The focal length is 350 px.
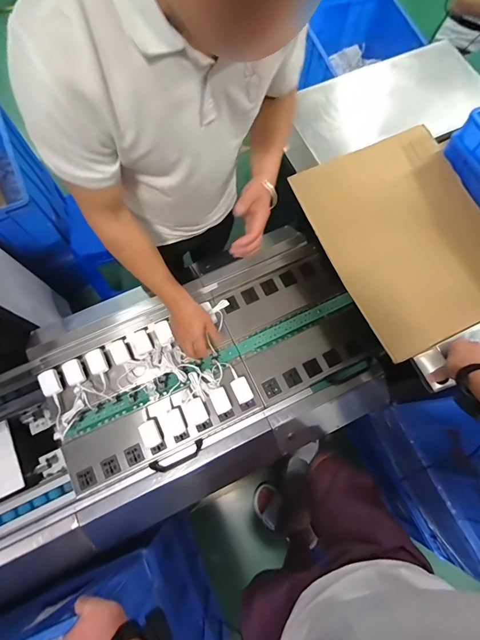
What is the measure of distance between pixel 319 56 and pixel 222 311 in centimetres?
103.4

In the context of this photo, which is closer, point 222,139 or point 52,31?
point 52,31

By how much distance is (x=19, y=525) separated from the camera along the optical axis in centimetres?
80.5

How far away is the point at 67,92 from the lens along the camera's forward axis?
0.394 meters

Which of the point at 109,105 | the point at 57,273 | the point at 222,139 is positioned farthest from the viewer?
the point at 57,273

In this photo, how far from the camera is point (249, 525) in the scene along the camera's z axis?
4.631 feet

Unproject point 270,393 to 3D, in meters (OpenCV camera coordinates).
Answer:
(0.079, 0.189, 0.892)

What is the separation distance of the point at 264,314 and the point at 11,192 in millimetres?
1160

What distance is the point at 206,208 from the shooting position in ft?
2.828

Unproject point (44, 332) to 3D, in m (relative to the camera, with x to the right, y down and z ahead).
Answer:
(-0.615, 0.041, 1.089)

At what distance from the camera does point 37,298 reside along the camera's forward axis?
45.89 inches

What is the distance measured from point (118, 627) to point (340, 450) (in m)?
1.000

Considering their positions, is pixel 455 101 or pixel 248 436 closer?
pixel 248 436

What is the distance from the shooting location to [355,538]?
647mm

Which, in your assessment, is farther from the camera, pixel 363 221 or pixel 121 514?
pixel 121 514

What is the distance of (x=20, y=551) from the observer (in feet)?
2.553

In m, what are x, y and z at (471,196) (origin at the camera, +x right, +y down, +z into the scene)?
(0.584, -0.310, 0.872)

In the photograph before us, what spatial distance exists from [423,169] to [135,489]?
1068mm

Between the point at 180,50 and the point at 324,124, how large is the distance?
594 mm

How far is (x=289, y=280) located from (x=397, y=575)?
67.2cm

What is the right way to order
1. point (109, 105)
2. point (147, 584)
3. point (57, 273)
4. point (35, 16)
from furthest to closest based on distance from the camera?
1. point (57, 273)
2. point (147, 584)
3. point (109, 105)
4. point (35, 16)

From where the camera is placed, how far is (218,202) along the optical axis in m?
0.866

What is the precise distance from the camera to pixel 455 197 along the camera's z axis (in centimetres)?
87.3
